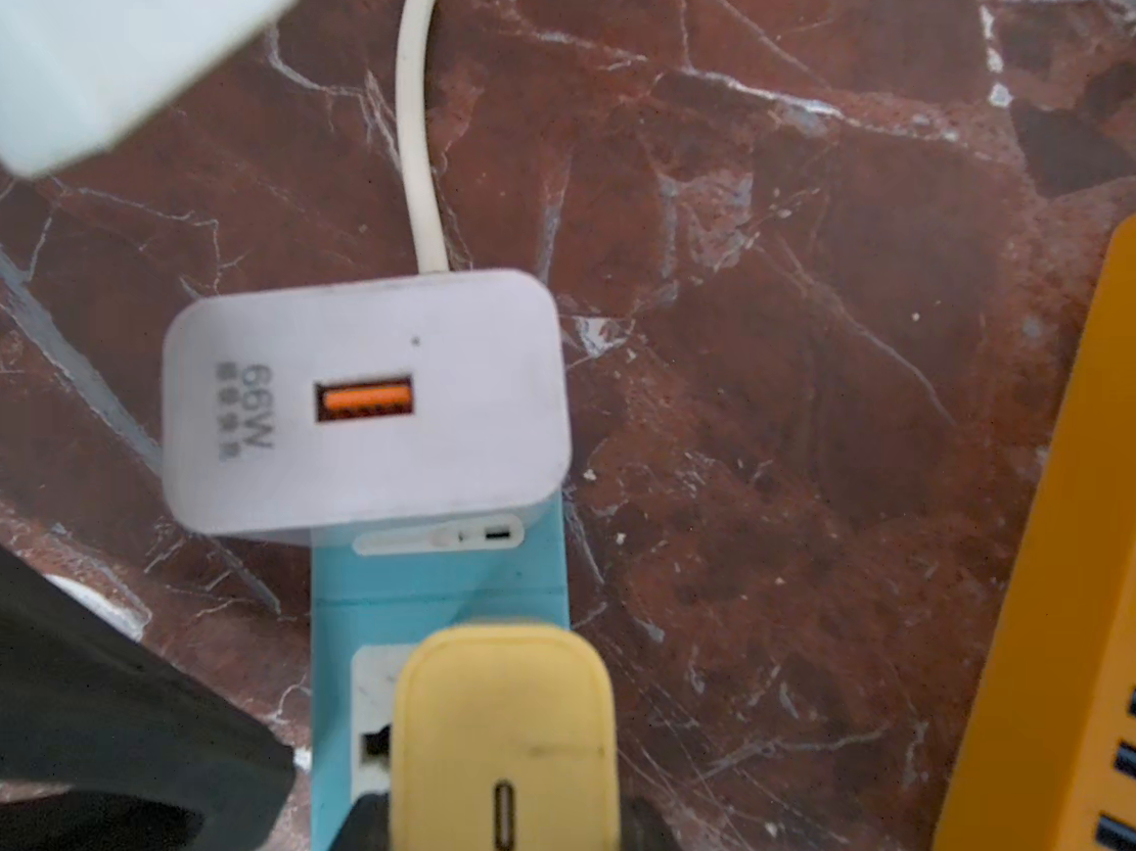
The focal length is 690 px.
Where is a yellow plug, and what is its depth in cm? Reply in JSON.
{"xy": [504, 713], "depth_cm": 8.5}
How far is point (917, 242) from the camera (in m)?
0.172
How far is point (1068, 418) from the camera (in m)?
0.159
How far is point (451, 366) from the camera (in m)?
0.086
